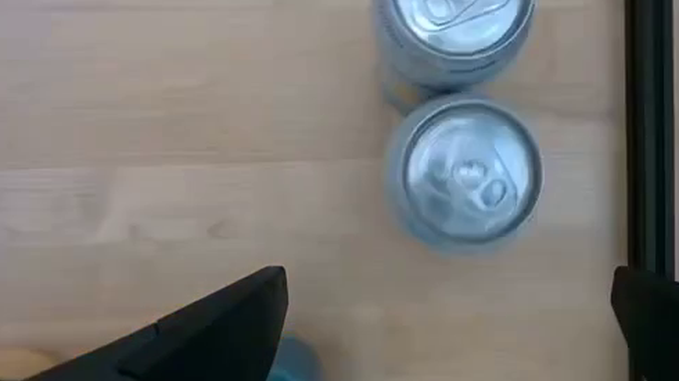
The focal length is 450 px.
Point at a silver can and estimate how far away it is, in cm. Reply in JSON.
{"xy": [463, 182], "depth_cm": 16.7}
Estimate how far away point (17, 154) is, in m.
0.266
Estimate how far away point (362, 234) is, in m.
0.283
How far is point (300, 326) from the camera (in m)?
0.283
